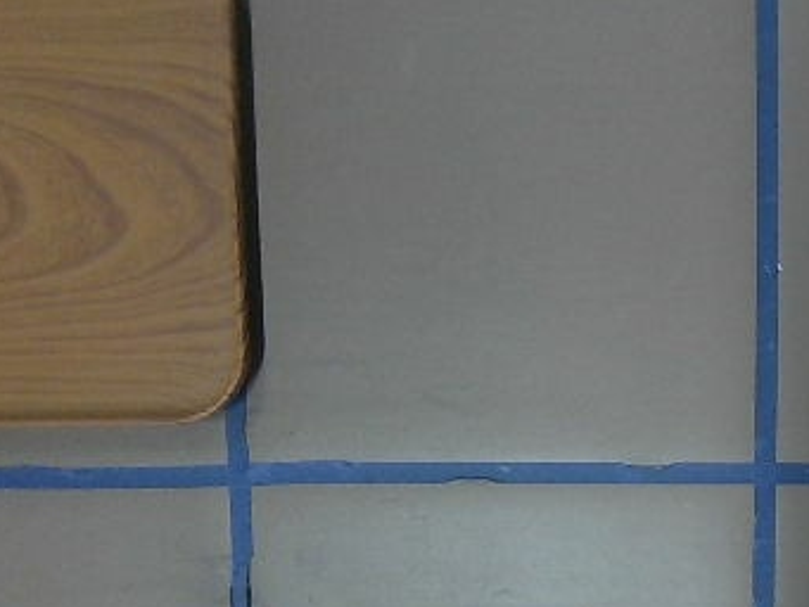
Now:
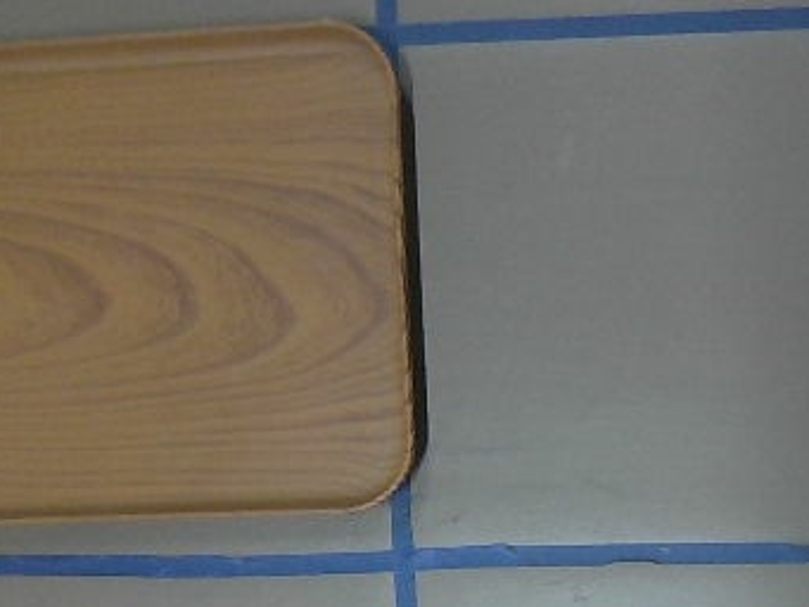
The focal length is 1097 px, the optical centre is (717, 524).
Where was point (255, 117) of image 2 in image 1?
[86, 14]
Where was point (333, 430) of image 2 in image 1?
[165, 339]
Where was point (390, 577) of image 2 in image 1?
[225, 492]
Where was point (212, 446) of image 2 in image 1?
[41, 354]
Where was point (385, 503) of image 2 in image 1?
[219, 416]
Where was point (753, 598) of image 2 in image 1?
[592, 519]
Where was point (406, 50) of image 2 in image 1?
out of view
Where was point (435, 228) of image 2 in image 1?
[272, 134]
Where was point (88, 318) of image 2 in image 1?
out of view
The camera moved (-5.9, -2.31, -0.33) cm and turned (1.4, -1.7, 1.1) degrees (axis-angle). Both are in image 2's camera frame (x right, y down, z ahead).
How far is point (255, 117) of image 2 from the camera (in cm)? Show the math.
Same point in image 1: (86, 14)
Lens distortion: small
With the camera's turn undone = (86, 14) rotated by (-1.4, 1.7, -1.1) degrees = (126, 66)
Shift in x = 126 − 255 = -129 px
Pixels from centre = 126 − 717 = -591 px
Depth = (focal length × move right − pixels from centre × move ahead) / shift = (1097 × (-5.9) − (-591) × (-0.33)) / (-129) = (-6472.3 − 195.03) / (-129) = -6667.33 / (-129) = 51.7 cm
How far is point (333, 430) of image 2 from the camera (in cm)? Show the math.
Same point in image 1: (165, 339)
Lens distortion: small
With the camera's turn undone = (165, 339) rotated by (-1.4, 1.7, -1.1) degrees = (204, 379)
Shift in x = 204 − 333 = -129 px
Pixels from centre = 204 − 717 = -513 px
Depth = (focal length × move right − pixels from centre × move ahead) / shift = (1097 × (-5.9) − (-513) × (-0.33)) / (-129) = (-6472.3 − 169.29) / (-129) = -6641.59 / (-129) = 51.5 cm
